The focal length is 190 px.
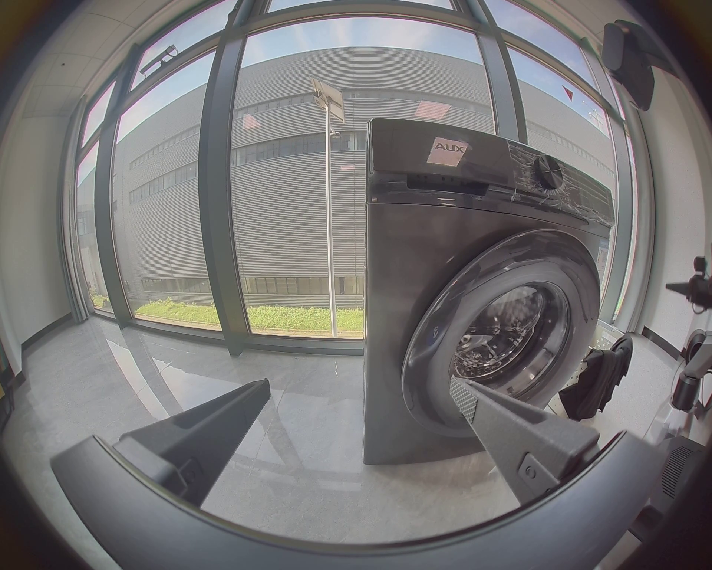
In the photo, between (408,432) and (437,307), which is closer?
(437,307)

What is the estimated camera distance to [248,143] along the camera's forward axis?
76.9cm

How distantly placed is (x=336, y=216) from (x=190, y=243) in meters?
0.908

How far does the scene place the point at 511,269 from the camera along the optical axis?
244mm

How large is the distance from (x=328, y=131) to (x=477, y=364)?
3.494 feet

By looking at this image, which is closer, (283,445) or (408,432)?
(408,432)

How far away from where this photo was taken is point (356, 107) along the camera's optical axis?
0.701 metres

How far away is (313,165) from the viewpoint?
806 mm

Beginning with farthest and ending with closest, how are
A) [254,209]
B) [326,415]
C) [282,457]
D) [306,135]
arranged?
[254,209], [306,135], [326,415], [282,457]

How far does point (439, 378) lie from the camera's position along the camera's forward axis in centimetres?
30.0

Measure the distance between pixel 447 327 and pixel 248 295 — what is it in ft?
3.509

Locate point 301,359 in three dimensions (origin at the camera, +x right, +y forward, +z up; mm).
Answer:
(-298, 998, -411)

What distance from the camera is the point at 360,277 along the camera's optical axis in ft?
3.171

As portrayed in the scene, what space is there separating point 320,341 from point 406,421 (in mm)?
773

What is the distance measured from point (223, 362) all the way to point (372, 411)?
38.79 inches

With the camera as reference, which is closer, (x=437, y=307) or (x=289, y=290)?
(x=437, y=307)

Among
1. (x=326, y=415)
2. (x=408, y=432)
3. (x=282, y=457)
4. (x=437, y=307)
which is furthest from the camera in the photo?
(x=326, y=415)

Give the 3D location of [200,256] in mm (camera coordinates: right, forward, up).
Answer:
(-928, 953, 170)

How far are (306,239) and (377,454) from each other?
35.70 inches

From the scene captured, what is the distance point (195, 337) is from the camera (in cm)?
107.7

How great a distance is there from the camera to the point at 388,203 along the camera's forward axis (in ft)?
0.797

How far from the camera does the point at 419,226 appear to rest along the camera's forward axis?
0.817ft

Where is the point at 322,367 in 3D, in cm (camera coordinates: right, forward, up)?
(-17.2, 93.6, -42.8)
